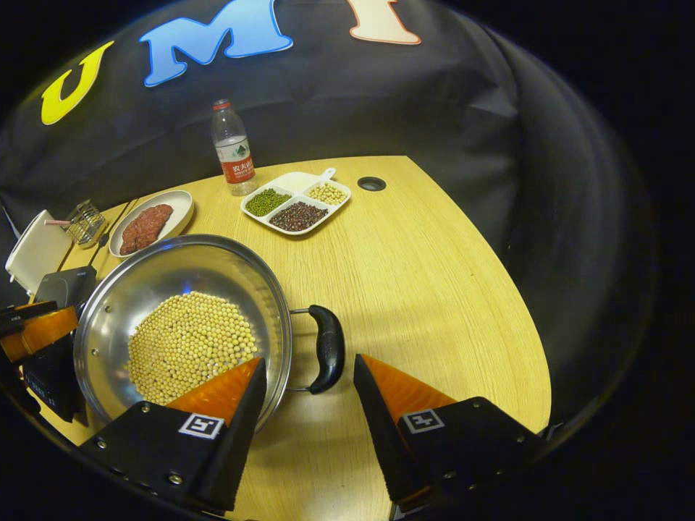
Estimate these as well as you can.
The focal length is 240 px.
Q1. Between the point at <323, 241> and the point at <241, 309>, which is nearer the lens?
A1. point at <241, 309>

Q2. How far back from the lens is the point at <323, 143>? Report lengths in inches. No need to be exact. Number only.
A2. 19

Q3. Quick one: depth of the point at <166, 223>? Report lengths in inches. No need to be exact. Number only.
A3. 14

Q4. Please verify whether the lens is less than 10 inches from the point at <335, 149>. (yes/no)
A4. no

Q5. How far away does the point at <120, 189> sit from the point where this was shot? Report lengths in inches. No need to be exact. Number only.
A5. 15

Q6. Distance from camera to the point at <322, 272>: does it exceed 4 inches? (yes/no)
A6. yes

